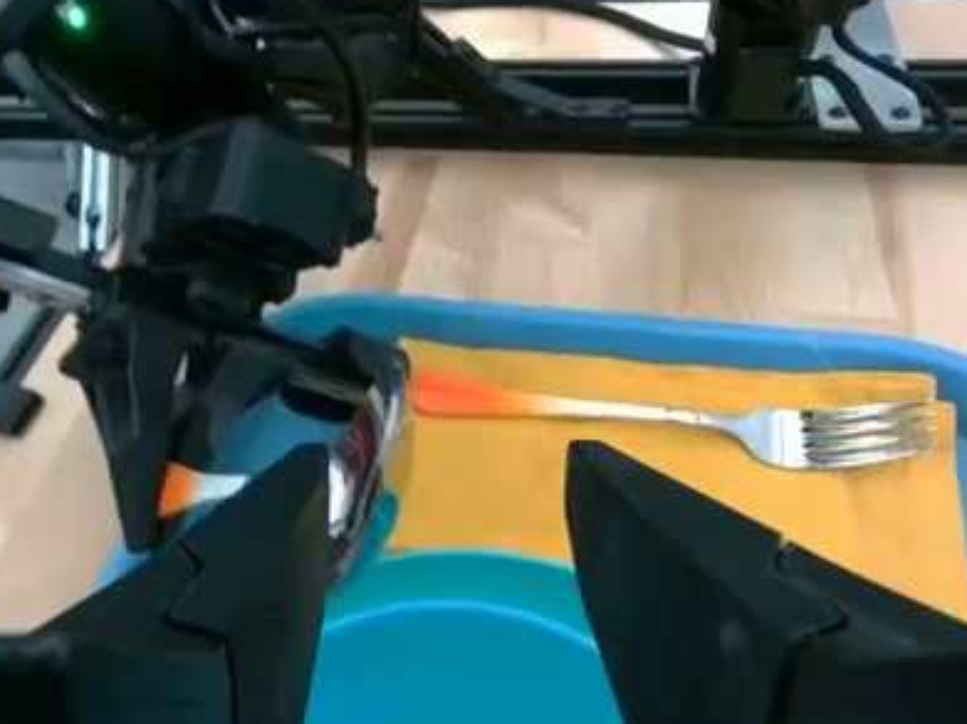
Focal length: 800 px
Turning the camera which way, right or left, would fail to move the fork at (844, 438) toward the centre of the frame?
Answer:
left
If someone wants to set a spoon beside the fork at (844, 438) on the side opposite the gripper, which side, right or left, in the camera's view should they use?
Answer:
right
